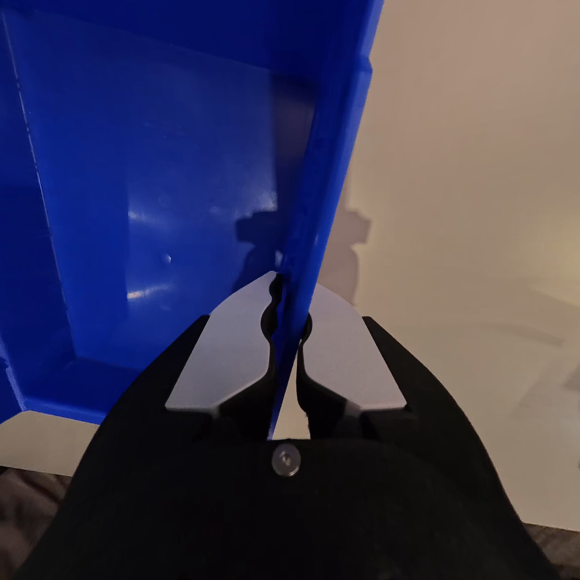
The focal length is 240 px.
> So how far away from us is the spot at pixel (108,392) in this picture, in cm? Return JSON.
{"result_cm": 23}
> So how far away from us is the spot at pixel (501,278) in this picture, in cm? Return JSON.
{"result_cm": 18}
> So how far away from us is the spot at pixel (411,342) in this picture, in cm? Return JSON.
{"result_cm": 21}
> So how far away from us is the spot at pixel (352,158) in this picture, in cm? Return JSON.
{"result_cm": 16}
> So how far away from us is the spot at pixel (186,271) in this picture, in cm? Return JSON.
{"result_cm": 20}
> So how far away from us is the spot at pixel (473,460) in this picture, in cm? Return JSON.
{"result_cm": 5}
